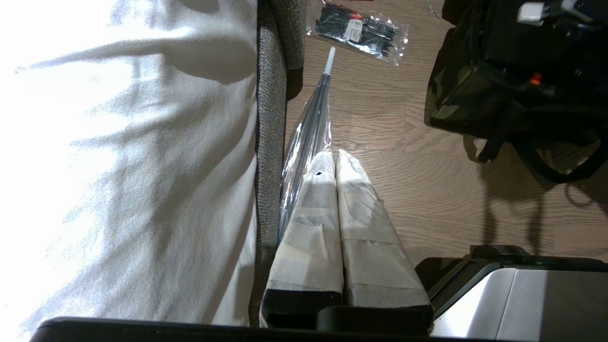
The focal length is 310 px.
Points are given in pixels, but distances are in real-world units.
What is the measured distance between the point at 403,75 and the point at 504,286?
0.458 metres

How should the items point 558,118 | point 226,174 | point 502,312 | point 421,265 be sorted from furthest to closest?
point 421,265 → point 558,118 → point 502,312 → point 226,174

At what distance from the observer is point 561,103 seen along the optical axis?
1.587 ft

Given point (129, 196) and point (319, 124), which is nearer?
point (129, 196)

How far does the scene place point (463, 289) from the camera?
1.388ft

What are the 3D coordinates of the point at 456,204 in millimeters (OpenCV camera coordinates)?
(319, 62, 645)

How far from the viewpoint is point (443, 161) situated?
656 millimetres

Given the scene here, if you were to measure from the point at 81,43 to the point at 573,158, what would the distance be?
2.727 ft

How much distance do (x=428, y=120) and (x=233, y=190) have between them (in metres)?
0.537

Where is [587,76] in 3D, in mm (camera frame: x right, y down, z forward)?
(420, -146, 452)

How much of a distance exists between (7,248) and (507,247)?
0.667 m

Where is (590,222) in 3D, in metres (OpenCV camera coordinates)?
(0.599, 0.099, 0.638)

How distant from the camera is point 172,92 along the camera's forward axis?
0.179 m

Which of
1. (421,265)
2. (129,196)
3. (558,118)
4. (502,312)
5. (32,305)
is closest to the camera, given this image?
(32,305)

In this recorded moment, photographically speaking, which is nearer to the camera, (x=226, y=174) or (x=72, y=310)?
(x=72, y=310)

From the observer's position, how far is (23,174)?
0.128 m

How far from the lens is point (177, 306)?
0.192 metres

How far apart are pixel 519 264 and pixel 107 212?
0.495 metres

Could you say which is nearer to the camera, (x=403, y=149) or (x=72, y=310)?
(x=72, y=310)

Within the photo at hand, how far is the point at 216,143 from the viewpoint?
0.734ft

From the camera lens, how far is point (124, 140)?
0.509 ft

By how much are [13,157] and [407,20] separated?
74.7 centimetres

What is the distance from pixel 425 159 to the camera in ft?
2.155
